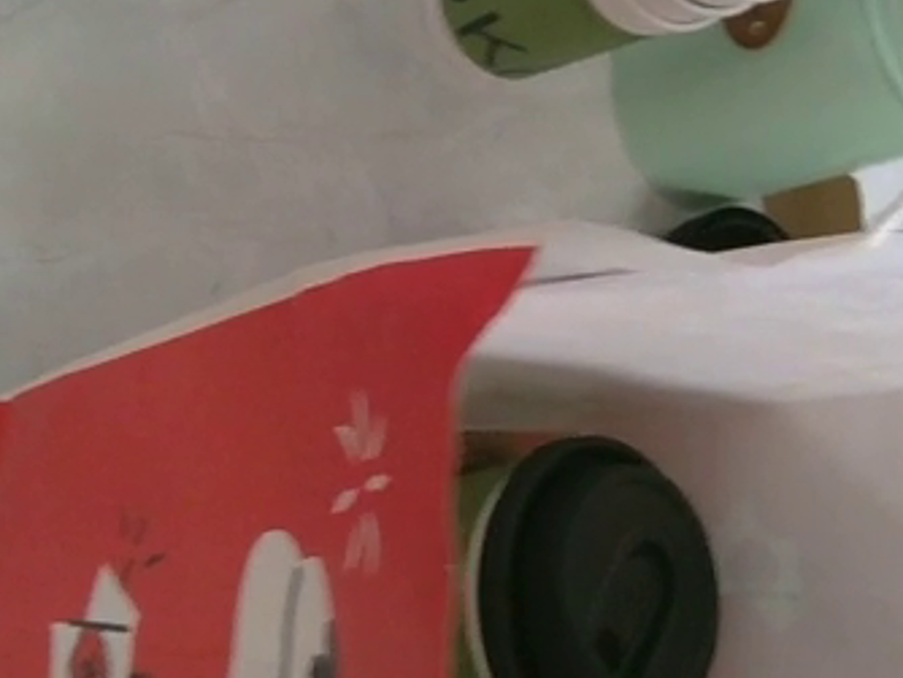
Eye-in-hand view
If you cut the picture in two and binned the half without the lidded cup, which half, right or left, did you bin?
left
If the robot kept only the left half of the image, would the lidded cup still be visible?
no
